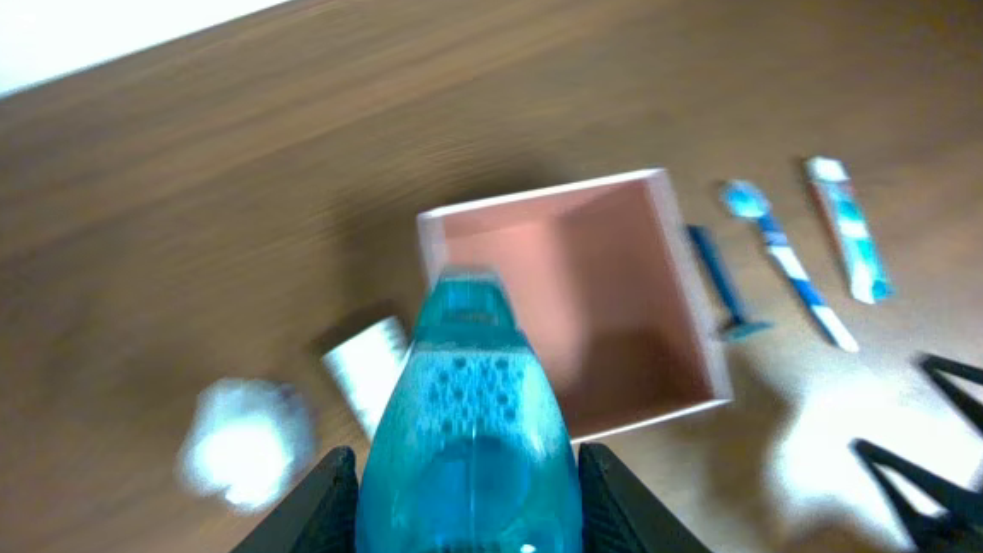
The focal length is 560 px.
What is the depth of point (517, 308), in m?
0.51
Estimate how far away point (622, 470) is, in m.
0.08
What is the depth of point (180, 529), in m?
0.44
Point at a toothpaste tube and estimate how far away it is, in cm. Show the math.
Position in the image: (869, 280)
Endpoints: (823, 157), (876, 302)
Size in pixels = sqrt((876 - 823)**2 + (302 - 157)**2) = 154 px
True size ~ 15.3 cm
Depth = focal length * true size / size in pixels = 560 * 15.3 / 154 = 55.6 cm
